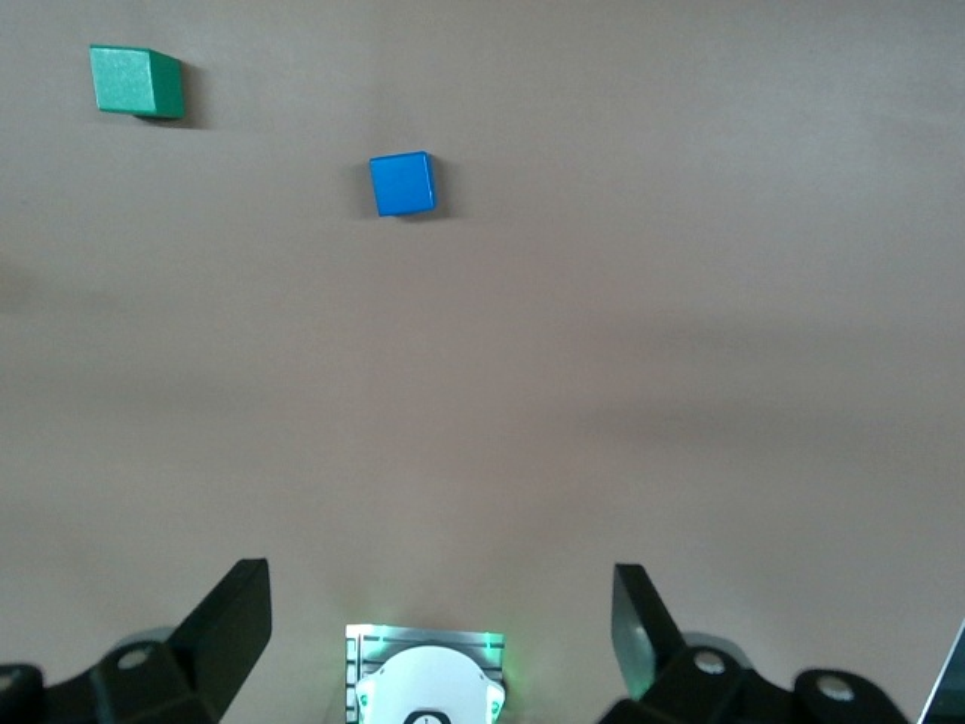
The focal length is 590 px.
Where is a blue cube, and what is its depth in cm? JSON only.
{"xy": [401, 186], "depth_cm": 50.8}
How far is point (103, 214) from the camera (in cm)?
55.9
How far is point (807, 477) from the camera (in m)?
0.66
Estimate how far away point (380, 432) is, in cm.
63.5
